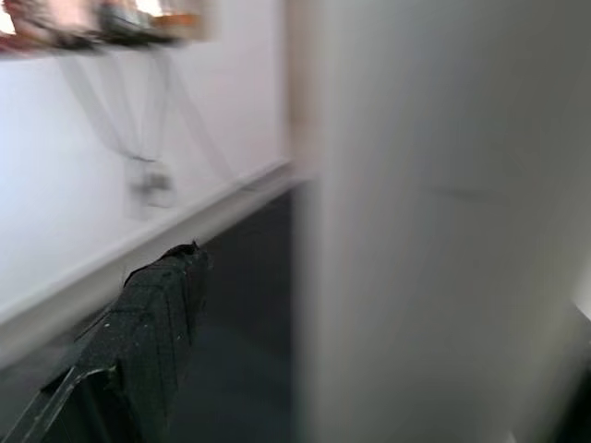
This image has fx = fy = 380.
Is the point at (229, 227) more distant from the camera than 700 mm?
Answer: no
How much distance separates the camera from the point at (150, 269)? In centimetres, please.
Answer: 8.8 cm
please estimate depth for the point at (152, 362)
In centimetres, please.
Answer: 7.0 cm
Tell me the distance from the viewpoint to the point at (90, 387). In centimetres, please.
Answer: 6.0 cm
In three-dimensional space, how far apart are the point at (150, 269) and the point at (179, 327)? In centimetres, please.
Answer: 1.7 cm
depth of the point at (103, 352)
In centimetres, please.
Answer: 6.3 cm
